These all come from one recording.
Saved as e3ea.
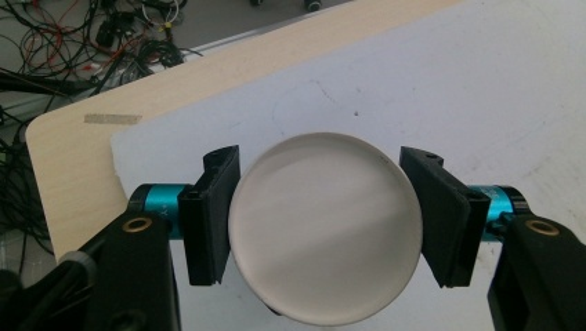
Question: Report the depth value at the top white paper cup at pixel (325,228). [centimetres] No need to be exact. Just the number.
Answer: 9

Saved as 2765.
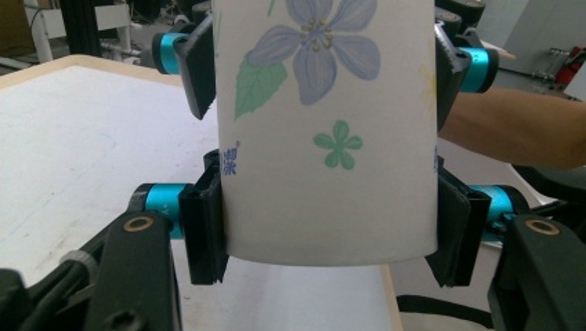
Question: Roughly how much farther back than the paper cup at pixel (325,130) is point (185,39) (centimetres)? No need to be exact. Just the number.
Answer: 5

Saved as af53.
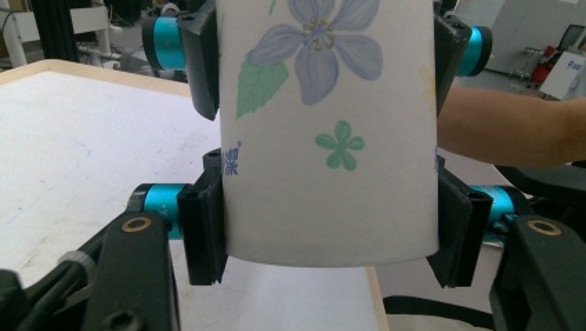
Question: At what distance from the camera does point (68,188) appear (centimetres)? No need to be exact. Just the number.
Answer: 28

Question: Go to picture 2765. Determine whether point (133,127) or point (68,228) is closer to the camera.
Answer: point (68,228)

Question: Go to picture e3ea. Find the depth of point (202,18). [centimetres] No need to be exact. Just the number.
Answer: 116

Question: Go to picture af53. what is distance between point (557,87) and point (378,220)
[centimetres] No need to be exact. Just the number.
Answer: 490

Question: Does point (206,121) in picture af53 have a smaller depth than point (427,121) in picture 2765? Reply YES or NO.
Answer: NO

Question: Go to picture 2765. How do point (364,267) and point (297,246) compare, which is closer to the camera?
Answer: point (297,246)

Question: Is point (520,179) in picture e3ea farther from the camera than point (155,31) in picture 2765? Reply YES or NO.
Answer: NO

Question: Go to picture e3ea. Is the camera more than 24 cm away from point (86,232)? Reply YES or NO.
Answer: YES

